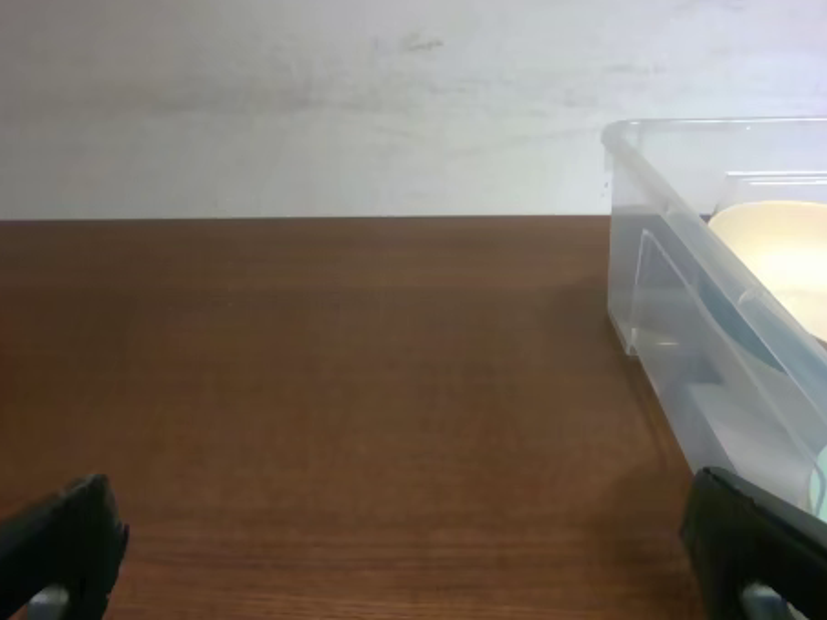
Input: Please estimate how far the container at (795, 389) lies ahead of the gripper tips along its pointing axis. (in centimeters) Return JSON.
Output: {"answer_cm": 8.9}
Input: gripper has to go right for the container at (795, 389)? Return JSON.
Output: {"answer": true}
